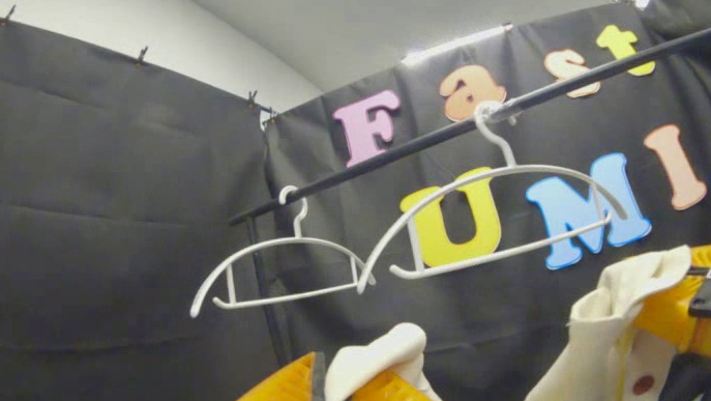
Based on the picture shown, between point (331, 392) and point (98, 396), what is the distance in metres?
0.836

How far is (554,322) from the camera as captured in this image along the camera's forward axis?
0.754m

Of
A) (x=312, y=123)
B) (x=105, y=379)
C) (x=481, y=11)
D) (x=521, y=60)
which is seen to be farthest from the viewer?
(x=481, y=11)

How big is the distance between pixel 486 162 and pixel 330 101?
772mm

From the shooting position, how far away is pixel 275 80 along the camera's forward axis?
2.395 m

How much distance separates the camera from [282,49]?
8.608 feet

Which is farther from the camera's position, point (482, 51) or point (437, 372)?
point (482, 51)

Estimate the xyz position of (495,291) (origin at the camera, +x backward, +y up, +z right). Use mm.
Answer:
(-869, -300, 408)

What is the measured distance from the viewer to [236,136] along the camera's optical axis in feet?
4.413

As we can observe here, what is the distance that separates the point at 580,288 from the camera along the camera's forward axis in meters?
0.749

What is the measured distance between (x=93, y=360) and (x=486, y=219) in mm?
1159

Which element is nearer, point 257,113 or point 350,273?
point 350,273

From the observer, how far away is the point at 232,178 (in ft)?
3.968

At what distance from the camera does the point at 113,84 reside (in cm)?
88.2

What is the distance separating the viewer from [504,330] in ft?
2.674

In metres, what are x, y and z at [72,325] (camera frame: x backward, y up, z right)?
(-0.512, -0.352, -0.652)

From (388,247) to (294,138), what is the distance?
73.7 cm

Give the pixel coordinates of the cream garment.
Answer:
[596, 367]
